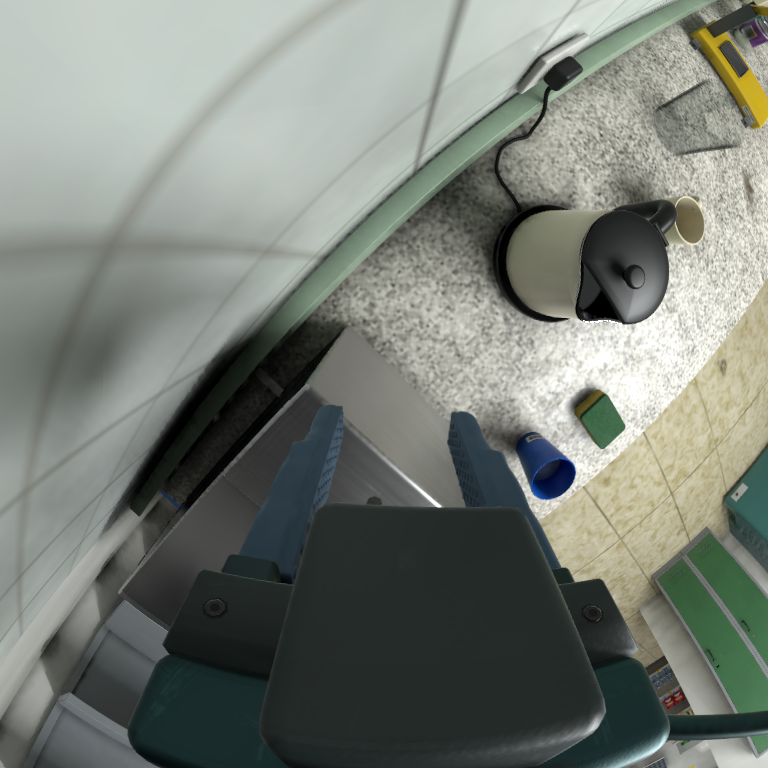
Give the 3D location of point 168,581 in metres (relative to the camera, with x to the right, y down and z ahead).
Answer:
(-0.270, 0.247, 0.344)

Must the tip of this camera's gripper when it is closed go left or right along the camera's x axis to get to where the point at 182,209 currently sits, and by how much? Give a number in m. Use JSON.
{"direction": "left", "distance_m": 0.073}

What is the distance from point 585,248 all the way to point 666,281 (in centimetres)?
11.2

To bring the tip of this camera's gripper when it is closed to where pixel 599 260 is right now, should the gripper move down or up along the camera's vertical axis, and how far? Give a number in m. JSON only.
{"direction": "up", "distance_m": 0.137}

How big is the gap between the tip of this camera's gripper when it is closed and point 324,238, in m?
0.230

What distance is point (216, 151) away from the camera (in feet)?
0.277

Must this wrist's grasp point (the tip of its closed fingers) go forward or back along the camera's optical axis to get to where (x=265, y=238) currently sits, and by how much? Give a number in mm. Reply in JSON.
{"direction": "forward", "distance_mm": 23}

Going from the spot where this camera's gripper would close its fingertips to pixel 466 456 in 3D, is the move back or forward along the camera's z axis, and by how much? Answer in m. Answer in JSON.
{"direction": "back", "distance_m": 0.039}

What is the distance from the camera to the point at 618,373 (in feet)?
1.795

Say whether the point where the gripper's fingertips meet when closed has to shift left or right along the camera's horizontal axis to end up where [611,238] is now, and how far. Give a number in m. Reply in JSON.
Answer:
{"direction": "right", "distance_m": 0.212}

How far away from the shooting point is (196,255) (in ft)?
0.437

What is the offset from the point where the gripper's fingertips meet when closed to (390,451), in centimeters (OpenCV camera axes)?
(-0.1, 3.6, 12.2)

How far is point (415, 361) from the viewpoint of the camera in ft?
1.800

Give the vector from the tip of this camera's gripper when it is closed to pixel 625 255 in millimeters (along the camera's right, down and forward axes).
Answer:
(229, -144, 111)

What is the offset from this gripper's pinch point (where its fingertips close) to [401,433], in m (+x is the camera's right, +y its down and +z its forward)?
(0.011, 0.029, 0.177)

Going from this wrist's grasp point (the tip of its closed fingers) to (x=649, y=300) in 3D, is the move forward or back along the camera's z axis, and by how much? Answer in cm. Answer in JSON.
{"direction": "forward", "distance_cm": 12.5}

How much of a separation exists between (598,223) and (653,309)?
0.365 ft

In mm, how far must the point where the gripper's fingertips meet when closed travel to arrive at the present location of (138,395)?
173

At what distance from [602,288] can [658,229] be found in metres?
0.102

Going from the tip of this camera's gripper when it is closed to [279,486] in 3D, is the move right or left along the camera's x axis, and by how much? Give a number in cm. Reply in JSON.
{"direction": "left", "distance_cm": 3.7}
